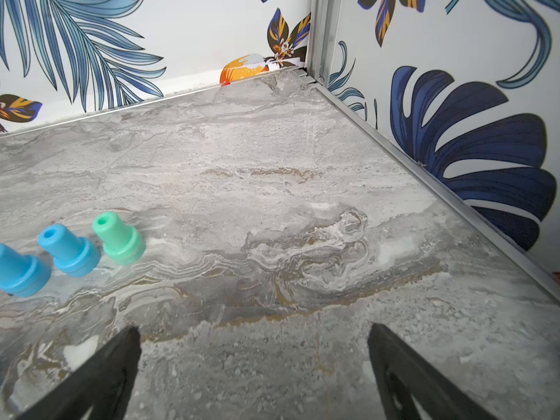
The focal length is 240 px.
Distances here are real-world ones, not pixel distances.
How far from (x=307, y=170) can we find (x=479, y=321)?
16.3cm

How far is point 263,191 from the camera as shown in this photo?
0.738 feet

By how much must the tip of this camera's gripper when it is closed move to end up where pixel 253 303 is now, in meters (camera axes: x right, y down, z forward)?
(-0.009, 0.010, 0.065)

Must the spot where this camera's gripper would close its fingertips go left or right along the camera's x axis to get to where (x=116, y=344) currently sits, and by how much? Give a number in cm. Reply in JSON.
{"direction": "left", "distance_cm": 4.8}

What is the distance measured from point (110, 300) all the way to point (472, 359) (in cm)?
23.0

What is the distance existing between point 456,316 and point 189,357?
168mm

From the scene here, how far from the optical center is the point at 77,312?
0.15 m

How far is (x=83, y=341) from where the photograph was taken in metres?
0.14

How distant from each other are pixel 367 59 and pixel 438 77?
113 mm

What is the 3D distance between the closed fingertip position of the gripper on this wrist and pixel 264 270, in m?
0.08

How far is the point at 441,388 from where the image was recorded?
68 mm

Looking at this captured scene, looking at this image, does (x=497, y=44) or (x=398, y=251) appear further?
(x=497, y=44)

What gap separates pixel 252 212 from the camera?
209mm

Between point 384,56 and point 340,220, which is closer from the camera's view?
point 340,220

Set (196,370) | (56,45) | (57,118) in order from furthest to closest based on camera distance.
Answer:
(57,118) > (56,45) > (196,370)

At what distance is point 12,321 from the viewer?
0.15 m

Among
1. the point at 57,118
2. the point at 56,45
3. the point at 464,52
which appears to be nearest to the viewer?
the point at 464,52

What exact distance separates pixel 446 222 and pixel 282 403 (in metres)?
0.18

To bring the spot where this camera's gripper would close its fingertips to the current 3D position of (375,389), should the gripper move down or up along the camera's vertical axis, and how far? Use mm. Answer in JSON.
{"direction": "down", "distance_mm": 42}

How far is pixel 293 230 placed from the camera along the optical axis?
0.650 ft

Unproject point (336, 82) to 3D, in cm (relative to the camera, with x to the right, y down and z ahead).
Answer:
(9.7, -20.8, 42.1)

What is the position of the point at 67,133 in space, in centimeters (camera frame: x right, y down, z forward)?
(-28.9, -9.7, 29.0)

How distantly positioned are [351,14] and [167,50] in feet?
0.93

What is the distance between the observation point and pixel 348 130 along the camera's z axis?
0.29 metres

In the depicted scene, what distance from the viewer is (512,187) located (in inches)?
9.52

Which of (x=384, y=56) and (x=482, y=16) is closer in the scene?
(x=482, y=16)

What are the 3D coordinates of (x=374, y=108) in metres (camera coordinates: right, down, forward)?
(0.138, -0.142, 0.366)
